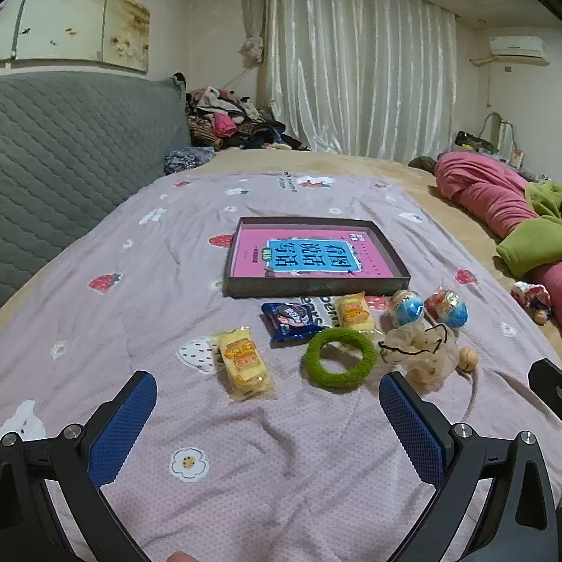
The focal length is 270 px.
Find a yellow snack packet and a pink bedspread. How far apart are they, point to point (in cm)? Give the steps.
Yellow snack packet: at (249, 377), depth ≈ 26.5 cm
Pink bedspread: at (474, 190), depth ≈ 72.0 cm
Gap in the image plane ≈ 91.7 cm
Depth gap = 72.0 - 26.5 = 45.5 cm
Distance = √(gap in the image plane² + depth gap²) = √(91.7² + 45.5²) = 102.4 cm
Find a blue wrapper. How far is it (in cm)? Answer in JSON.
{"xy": [292, 320], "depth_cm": 33.5}
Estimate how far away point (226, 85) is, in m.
2.042
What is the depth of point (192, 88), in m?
2.012
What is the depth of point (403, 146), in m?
2.363
